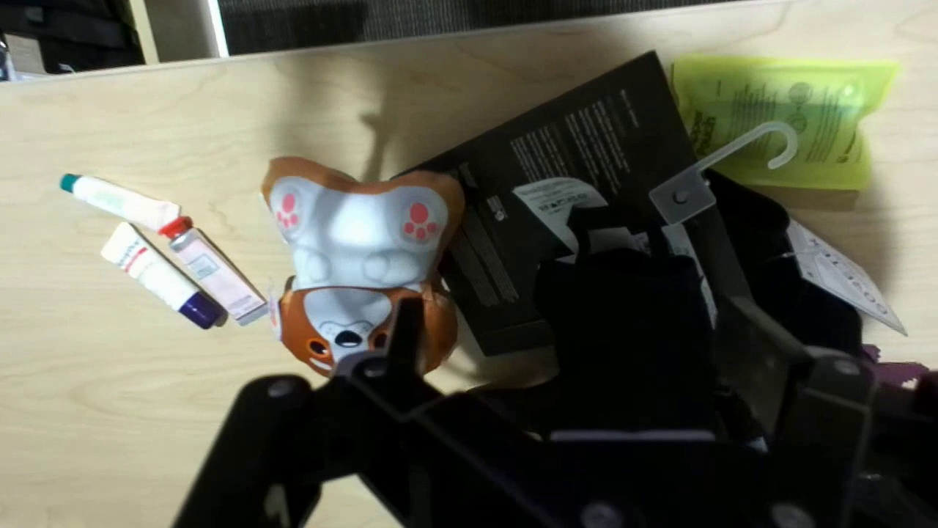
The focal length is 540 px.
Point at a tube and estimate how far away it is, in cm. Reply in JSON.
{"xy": [128, 250], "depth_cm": 34.3}
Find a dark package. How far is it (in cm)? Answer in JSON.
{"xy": [604, 136], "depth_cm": 24.2}
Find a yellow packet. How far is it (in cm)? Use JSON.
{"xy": [737, 92], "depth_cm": 25.8}
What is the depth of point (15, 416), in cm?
43.3
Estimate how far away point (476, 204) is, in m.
0.291
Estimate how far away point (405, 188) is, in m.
0.268
